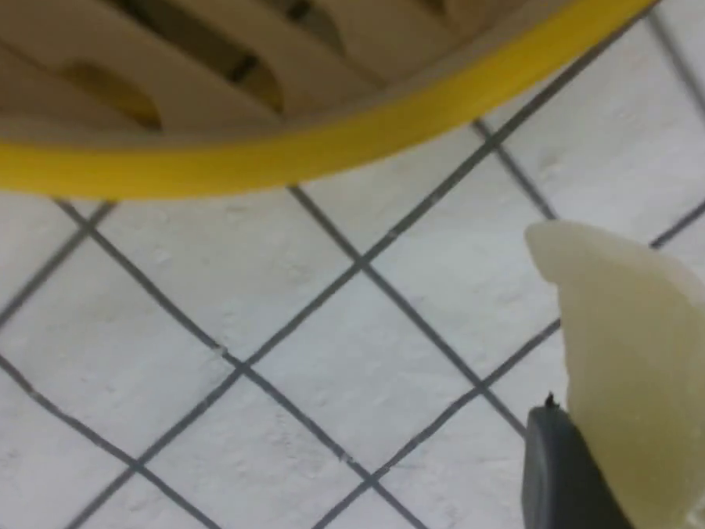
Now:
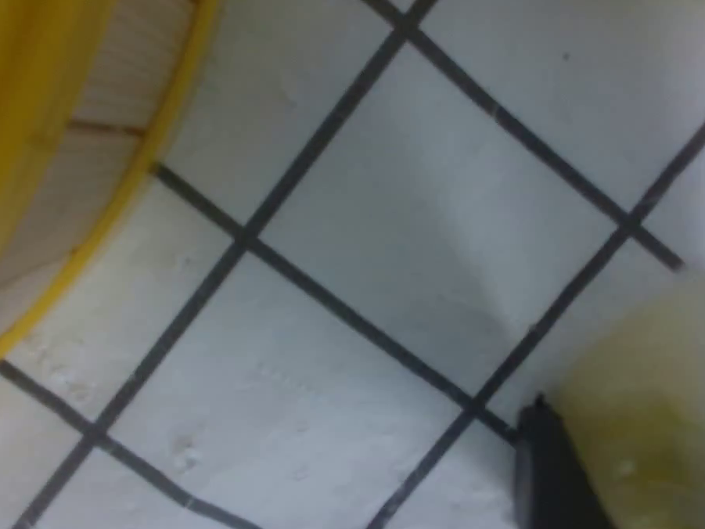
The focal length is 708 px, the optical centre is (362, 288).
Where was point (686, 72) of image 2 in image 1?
out of view
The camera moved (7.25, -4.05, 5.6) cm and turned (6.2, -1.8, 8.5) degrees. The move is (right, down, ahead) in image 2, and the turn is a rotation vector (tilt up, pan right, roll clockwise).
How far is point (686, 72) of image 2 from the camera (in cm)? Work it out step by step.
In image 1: out of view, so can't triangulate
Estimated depth ≈ 12.3 cm
